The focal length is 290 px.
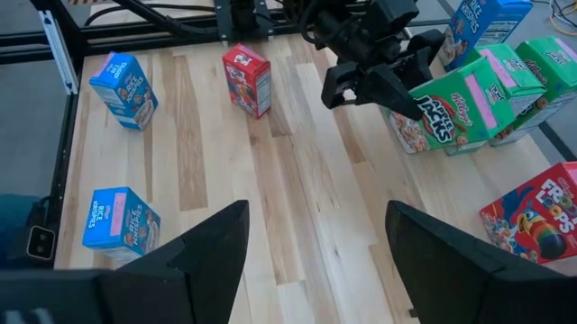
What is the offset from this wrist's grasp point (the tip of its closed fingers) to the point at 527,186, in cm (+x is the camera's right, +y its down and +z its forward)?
(21.6, 0.3, 16.9)

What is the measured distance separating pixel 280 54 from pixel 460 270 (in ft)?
2.23

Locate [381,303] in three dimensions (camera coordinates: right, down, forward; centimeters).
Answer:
(13.4, 21.0, 43.6)

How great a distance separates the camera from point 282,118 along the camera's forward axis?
593 mm

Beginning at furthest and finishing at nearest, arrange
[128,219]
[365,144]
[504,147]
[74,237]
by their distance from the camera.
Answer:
[365,144] > [74,237] > [504,147] > [128,219]

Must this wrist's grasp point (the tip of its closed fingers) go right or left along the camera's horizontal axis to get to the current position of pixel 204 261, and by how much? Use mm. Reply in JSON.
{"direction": "left", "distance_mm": 30}

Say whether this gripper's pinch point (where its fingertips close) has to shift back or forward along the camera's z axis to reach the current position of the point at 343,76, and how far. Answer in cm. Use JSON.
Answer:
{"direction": "forward", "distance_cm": 22.7}

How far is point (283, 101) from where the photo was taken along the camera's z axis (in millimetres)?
614

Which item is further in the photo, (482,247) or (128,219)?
(128,219)

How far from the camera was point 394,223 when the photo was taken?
0.10 m

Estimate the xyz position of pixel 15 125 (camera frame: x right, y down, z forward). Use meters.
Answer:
(-1.314, -0.184, 1.368)

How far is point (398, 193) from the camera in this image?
52.6cm

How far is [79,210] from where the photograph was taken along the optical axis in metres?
0.48

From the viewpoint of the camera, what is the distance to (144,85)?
0.53 metres

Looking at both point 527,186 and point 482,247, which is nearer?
point 482,247

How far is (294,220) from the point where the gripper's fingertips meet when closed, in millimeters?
391

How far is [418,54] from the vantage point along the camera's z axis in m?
0.36

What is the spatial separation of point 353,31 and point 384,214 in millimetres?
303

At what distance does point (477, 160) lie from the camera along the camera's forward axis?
390mm

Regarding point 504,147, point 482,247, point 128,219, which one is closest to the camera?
point 482,247

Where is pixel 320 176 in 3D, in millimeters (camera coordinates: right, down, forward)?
(51, 23, 534)

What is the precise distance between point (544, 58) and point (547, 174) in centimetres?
13.9

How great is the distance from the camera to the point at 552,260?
10.35 inches

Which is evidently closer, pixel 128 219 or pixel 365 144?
pixel 128 219

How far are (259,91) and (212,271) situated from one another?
480 mm

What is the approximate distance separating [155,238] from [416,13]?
0.47 metres

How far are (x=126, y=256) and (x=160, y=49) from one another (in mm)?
480
